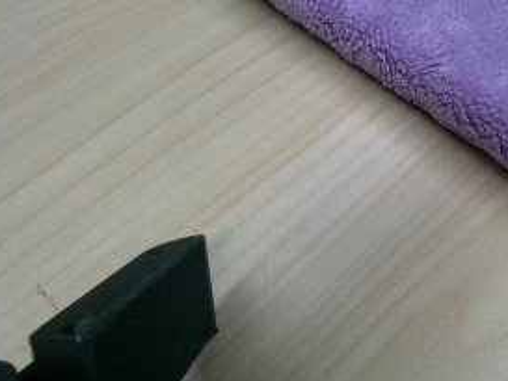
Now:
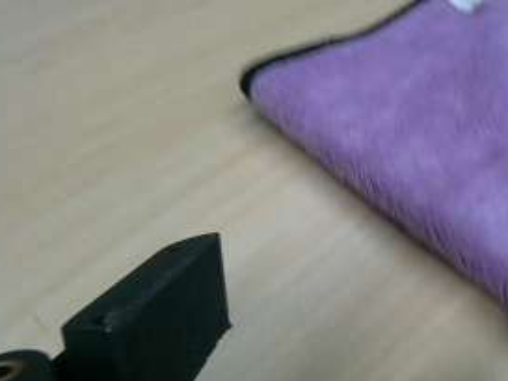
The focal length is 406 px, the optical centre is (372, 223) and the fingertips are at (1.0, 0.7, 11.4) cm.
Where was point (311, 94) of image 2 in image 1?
out of view
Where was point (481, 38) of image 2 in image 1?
out of view
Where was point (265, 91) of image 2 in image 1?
out of view
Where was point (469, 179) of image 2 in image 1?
out of view
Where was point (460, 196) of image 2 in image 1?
[500, 68]
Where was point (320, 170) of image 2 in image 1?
[324, 52]
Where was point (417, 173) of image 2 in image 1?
[444, 43]
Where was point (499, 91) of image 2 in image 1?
out of view
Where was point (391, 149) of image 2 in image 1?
[411, 16]
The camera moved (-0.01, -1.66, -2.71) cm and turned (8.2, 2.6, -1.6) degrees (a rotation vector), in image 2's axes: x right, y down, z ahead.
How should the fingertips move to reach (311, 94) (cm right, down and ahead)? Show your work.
Same point in image 1: out of view, so can't triangulate
Estimated depth ≈ 17.7 cm
Right of the camera = (x − centre x) × depth ÷ focal length = (311 − 372) × 17.7 ÷ 406 = -2.7 cm
Down from the camera = (y − centre y) × depth ÷ focal length = (94 − 223) × 17.7 ÷ 406 = -5.6 cm
From the fingertips = (right, down, depth) − fingertips = (-2.7, -5.6, 17.7) − (1.0, 0.7, 11.4) = (-3.7, -6.3, 6.3) cm
Would the fingertips close on that exact spot? no
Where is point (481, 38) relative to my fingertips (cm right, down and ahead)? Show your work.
Same point in image 1: out of view, so can't triangulate
Estimated depth ≈ 21.8 cm
Right of the camera ≈ 5.9 cm
Down from the camera ≈ -10.1 cm
From the fingertips = (right, down, depth) − fingertips = (5.9, -10.1, 21.8) − (1.0, 0.7, 11.4) = (4.9, -10.8, 10.4) cm
Would the fingertips close on that exact spot? no
